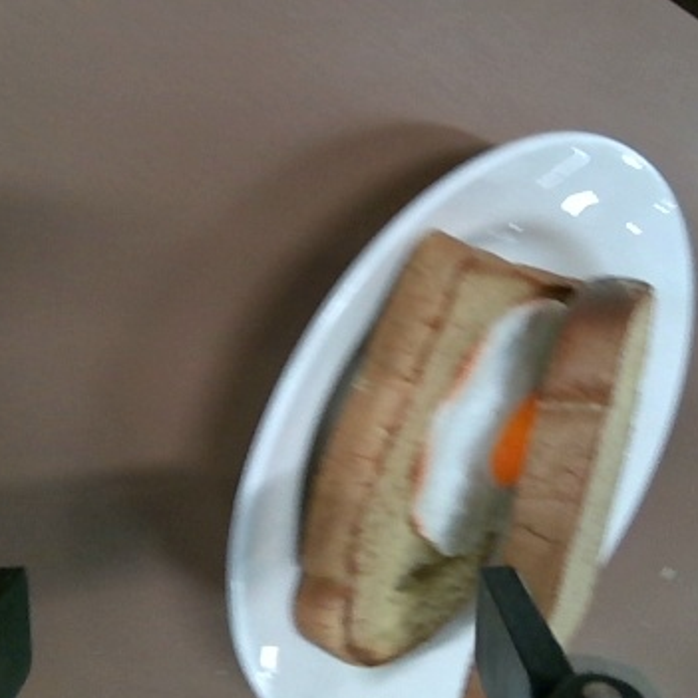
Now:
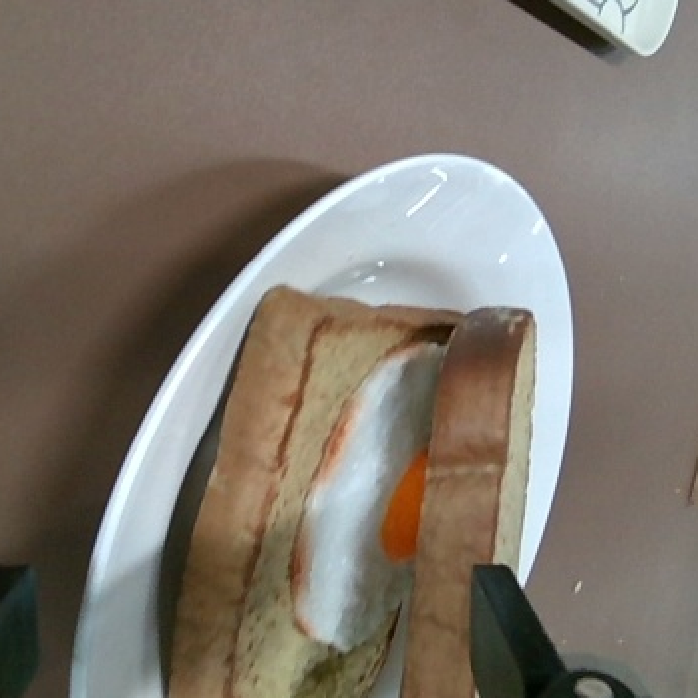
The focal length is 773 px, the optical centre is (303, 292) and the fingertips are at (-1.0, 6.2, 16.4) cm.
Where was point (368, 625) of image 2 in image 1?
[469, 538]
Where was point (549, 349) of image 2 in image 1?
[665, 326]
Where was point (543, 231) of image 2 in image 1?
[673, 214]
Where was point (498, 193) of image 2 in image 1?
[633, 175]
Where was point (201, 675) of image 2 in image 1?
[330, 540]
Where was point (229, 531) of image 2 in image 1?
[368, 426]
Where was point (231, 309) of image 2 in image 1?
[392, 247]
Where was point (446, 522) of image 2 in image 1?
[551, 446]
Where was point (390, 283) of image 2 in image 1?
[526, 245]
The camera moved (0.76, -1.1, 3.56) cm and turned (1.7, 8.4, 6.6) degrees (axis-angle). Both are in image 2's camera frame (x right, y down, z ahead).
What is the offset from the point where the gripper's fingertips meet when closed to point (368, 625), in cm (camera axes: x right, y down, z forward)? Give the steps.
Same point in image 1: (469, 538)
Lens distortion: small
With the camera's turn undone = (469, 538) rotated by (-1.7, -8.4, -6.6) degrees = (382, 543)
Parallax in y = 543 - 625 = -82 px
Pixels from centre = 543 - 292 = 251 px
Depth = (focal length · move down - pixels from centre · move ahead) / parallax = (773 · (-1.1) - 251 · 3.56) / (-82) = (-850.3 - 893.56) / (-82) = -1743.86 / (-82) = 21.3 cm
Right of the camera = (x - centre x) · depth / focal length = (368 - 303) · 21.3 / 773 = 1.8 cm
Down from the camera = (y - centre y) · depth / focal length = (625 - 292) · 21.3 / 773 = 9.2 cm
Offset = (right, down, depth) - fingertips = (1.8, 9.2, 21.3) - (-1.0, 6.2, 16.4) = (2.8, 3.0, 4.9) cm
Between the fingers? no
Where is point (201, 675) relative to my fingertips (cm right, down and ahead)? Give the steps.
Same point in image 1: (330, 540)
Lens distortion: small
With the camera's turn undone = (330, 540) rotated by (-1.7, -8.4, -6.6) degrees = (246, 568)
Parallax in y = 568 - 675 = -107 px
Pixels from centre = 568 - 292 = 276 px
Depth = (focal length · move down - pixels from centre · move ahead) / parallax = (773 · (-1.1) - 276 · 3.56) / (-107) = (-850.3 - 982.56) / (-107) = -1832.86 / (-107) = 17.1 cm
Right of the camera = (x - centre x) · depth / focal length = (201 - 303) · 17.1 / 773 = -2.3 cm
Down from the camera = (y - centre y) · depth / focal length = (675 - 292) · 17.1 / 773 = 8.5 cm
Offset = (right, down, depth) - fingertips = (-2.3, 8.5, 17.1) - (-1.0, 6.2, 16.4) = (-1.3, 2.3, 0.7) cm
Between the fingers? no
